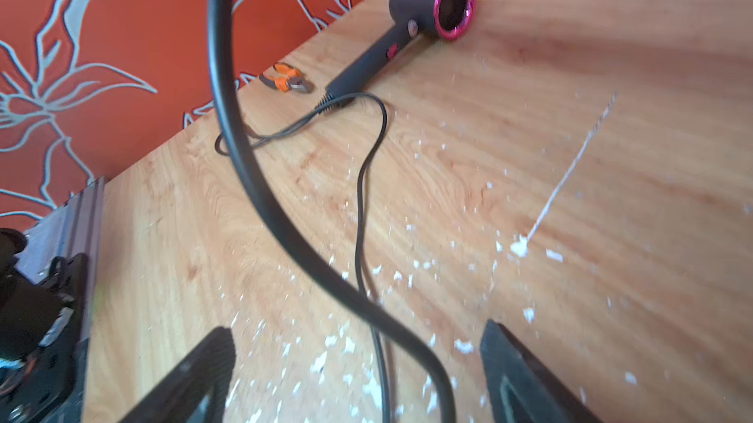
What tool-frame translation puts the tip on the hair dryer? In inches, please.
3.6 inches to the right, then 3.3 inches up, then 15.4 inches forward
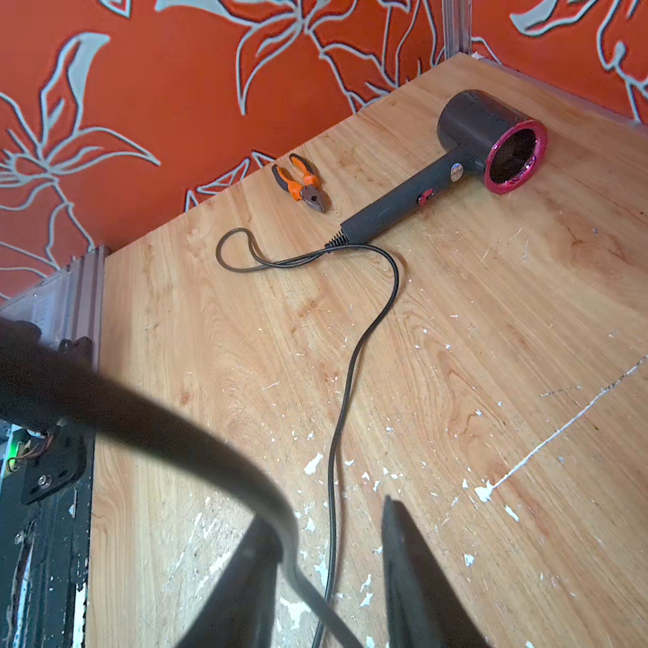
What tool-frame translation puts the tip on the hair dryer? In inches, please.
6.6 inches to the right, then 2.7 inches up, then 13.9 inches forward
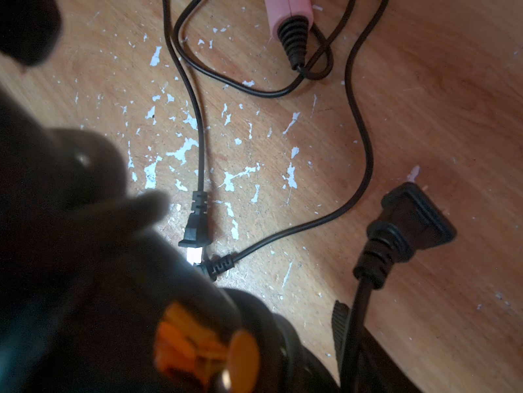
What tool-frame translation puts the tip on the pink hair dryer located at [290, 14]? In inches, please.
0.7 inches to the right, then 4.9 inches up, then 5.2 inches forward
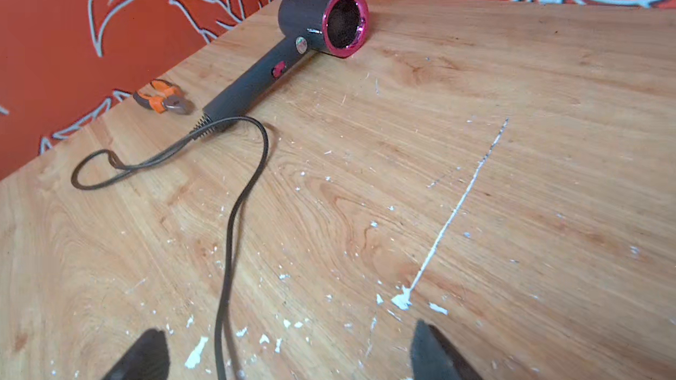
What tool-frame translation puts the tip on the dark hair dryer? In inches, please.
1.3 inches to the right, then 0.6 inches up, then 15.4 inches forward
